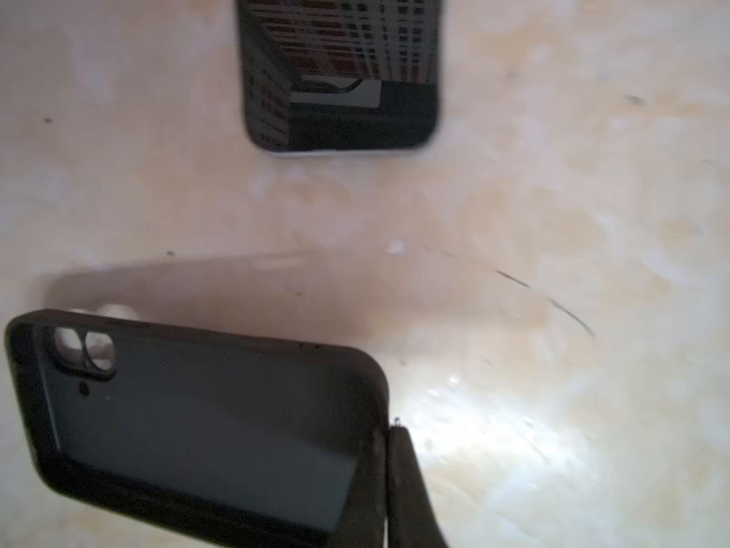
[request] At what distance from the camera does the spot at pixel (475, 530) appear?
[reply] 13.6 cm
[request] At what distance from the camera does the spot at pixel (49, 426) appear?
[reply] 13.0 cm
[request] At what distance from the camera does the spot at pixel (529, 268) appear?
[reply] 11.7 cm
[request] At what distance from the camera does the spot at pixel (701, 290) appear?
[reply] 11.2 cm
